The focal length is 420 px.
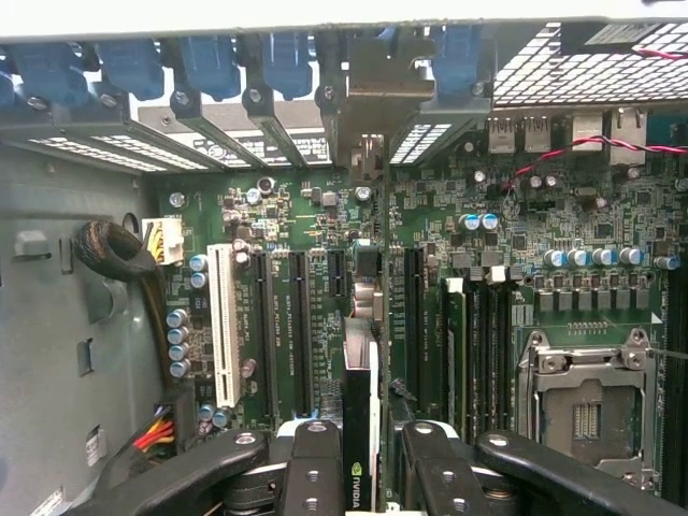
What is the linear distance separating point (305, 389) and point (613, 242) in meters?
0.185

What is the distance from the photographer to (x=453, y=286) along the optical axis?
0.210m

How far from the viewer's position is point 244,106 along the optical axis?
0.118 m

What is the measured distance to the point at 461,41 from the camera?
100mm

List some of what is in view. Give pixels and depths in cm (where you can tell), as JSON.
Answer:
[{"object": "silver chip socket", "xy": [586, 404], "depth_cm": 23.2}, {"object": "gpu", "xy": [359, 377]}, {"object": "green board", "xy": [323, 215], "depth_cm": 22.8}]

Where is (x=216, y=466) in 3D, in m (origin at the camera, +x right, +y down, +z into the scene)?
(-0.026, 0.043, 0.088)

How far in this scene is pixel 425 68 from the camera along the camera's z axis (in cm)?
11.1

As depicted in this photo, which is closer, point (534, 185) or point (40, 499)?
point (40, 499)

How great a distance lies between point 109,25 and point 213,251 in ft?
0.488

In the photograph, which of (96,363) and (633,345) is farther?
(633,345)

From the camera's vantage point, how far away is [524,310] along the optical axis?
230 millimetres

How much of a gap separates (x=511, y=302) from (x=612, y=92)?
108 millimetres

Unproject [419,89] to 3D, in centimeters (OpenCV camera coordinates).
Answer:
(2.0, -4.6, 11.1)

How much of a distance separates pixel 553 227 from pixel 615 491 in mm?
171

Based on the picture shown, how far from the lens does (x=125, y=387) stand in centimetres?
20.3

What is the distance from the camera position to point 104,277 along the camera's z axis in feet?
0.619

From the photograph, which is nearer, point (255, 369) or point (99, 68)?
point (99, 68)

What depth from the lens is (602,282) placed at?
0.228 metres
